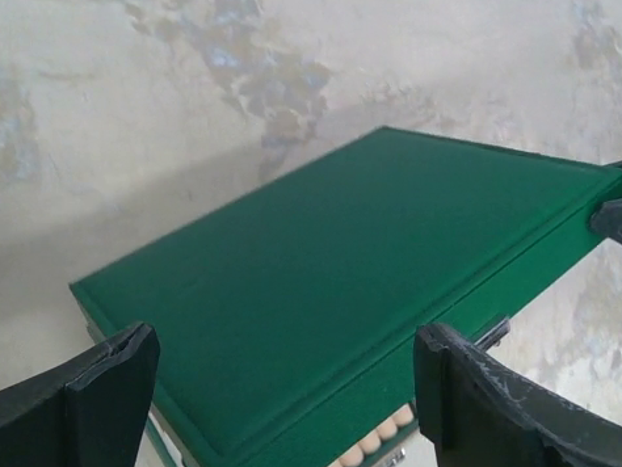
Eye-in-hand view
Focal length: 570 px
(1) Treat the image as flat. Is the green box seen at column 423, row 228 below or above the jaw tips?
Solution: above
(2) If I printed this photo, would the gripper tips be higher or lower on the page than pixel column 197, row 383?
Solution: higher
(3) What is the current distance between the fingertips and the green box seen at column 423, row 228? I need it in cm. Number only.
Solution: 12.4
